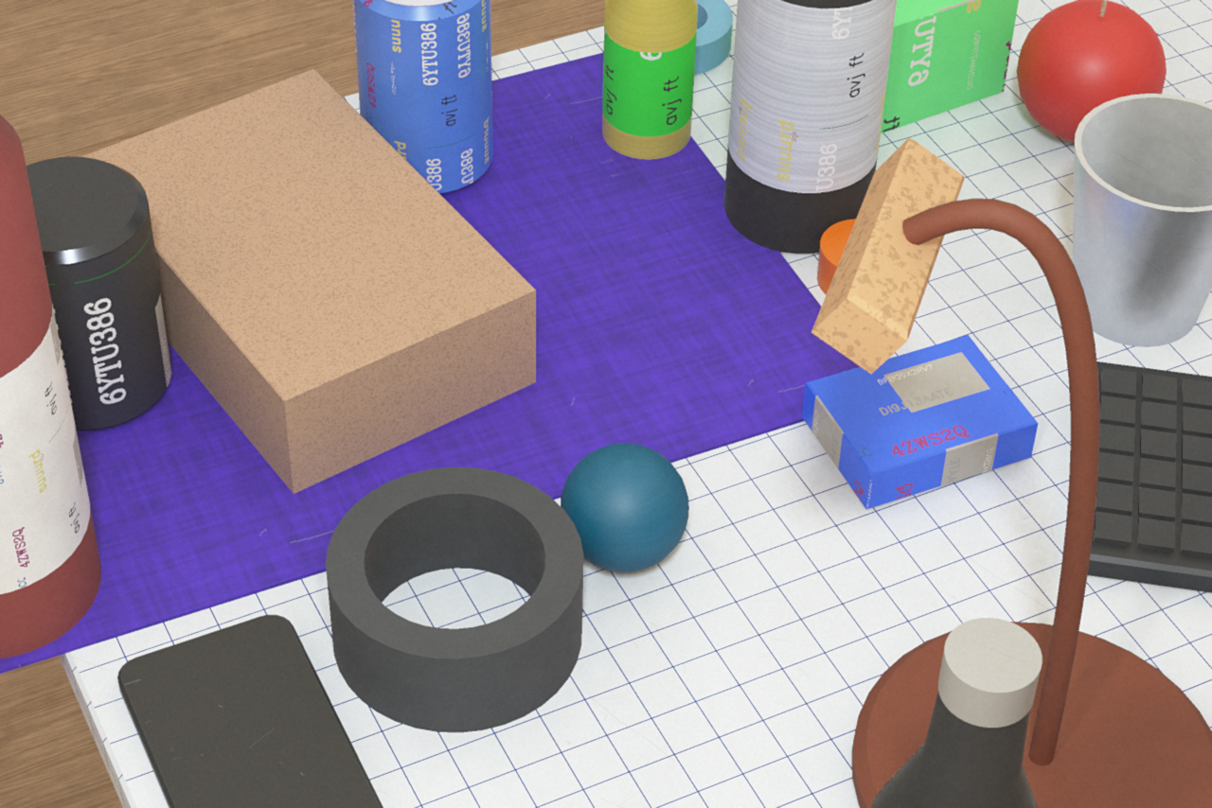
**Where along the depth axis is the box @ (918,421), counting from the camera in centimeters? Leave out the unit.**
111.3

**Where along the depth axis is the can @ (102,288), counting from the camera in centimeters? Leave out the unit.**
107.3

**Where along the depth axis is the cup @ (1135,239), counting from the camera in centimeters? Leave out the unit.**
113.5

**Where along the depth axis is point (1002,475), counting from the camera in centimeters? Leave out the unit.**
112.6

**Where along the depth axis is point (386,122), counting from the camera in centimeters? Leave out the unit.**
122.6

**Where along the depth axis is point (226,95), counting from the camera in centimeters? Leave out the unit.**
251.5

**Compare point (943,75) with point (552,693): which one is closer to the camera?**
point (552,693)

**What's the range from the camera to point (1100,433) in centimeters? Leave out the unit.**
112.3

